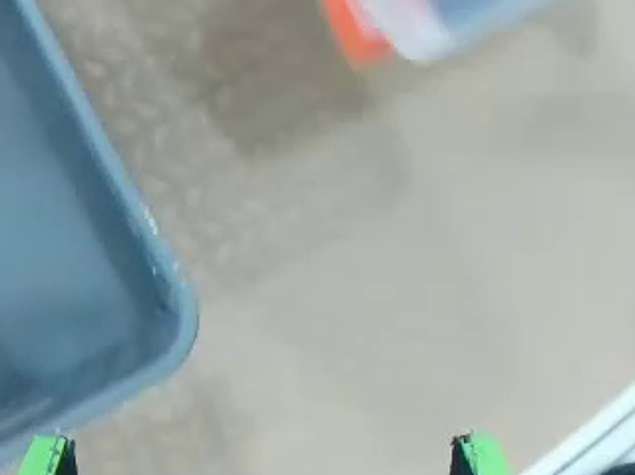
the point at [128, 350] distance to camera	36.7 centimetres
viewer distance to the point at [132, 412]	37.9 centimetres
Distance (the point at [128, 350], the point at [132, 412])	3.9 centimetres
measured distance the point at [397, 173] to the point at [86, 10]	21.1 centimetres
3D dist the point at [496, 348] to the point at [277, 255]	15.7 centimetres
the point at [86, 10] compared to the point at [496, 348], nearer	the point at [86, 10]
